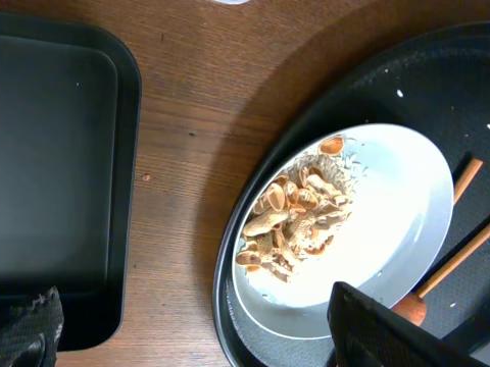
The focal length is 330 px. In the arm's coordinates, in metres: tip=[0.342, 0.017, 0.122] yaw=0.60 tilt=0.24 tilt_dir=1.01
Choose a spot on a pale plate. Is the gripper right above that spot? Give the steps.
Pale plate: pixel (382, 253)
Going straight down, the gripper lands at: (152, 165)
Gap right in the image ≈ 0.198 m
Gap up in the image ≈ -0.093 m
Image right, in the arm's axes = (cos(yaw), sin(yaw)) = (cos(0.60), sin(0.60)) = (0.825, 0.565)
Image up, in the arm's axes = (-sin(yaw), cos(yaw)) = (-0.565, 0.825)
Move = gap right · image right + gap up · image up = 0.198 · (0.825, 0.565) + (-0.093) · (-0.565, 0.825) = (0.216, 0.035) m
New position = tip + move = (0.342, 0.017) + (0.216, 0.035) = (0.558, 0.052) m
Distance to move = √(0.216² + 0.035²) = 0.219 m
Lined up (within 0.02 m)? 0.219 ≥ 0.02, so no
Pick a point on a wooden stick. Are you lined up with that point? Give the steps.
Wooden stick: pixel (436, 280)
Going straight down, the gripper lands at: (152, 165)
Gap right in the image ≈ 0.271 m
Gap up in the image ≈ -0.135 m
Image right, in the arm's axes = (cos(yaw), sin(yaw)) = (cos(0.60), sin(0.60)) = (0.825, 0.565)
Image up, in the arm's axes = (-sin(yaw), cos(yaw)) = (-0.565, 0.825)
Move = gap right · image right + gap up · image up = 0.271 · (0.825, 0.565) + (-0.135) · (-0.565, 0.825) = (0.300, 0.042) m
New position = tip + move = (0.342, 0.017) + (0.300, 0.042) = (0.642, 0.059) m
Distance to move = √(0.300² + 0.042²) = 0.303 m
Lined up (within 0.02 m)? 0.303 ≥ 0.02, so no
